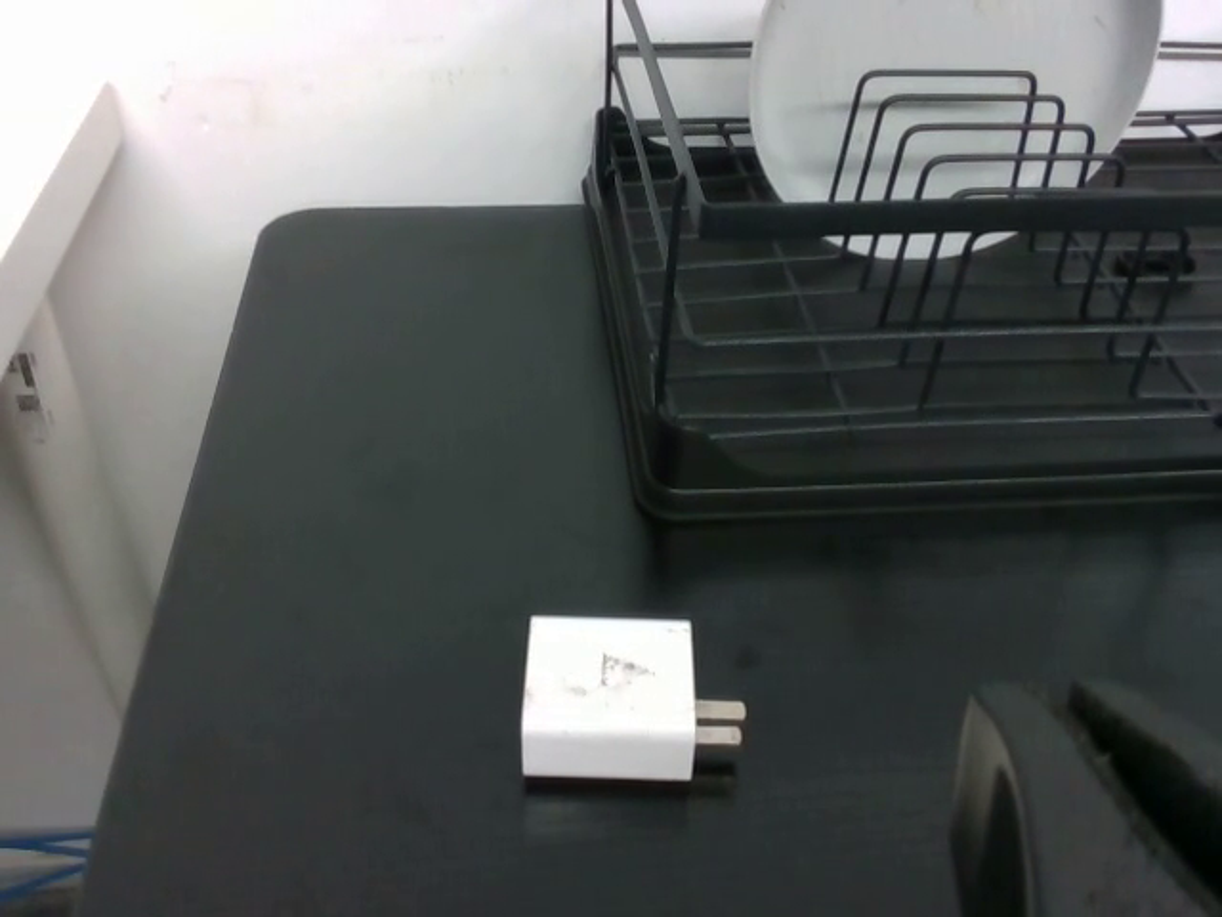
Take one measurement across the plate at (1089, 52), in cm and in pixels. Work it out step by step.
True span ≈ 19.0 cm
Edges: (751, 101), (1140, 101)
Span in pixels = 1140 − 751 = 389 px
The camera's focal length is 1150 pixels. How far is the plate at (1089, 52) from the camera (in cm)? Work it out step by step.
Depth = focal length × true span ÷ span in pixels = 1150 × 19.0 ÷ 389 = 56.2 cm
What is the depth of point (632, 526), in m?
0.475
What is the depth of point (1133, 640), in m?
0.423
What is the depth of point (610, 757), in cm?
36.2
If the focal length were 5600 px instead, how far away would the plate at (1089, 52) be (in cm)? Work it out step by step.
Depth = focal length × true span ÷ span in pixels = 5600 × 19.0 ÷ 389 = 273.5 cm
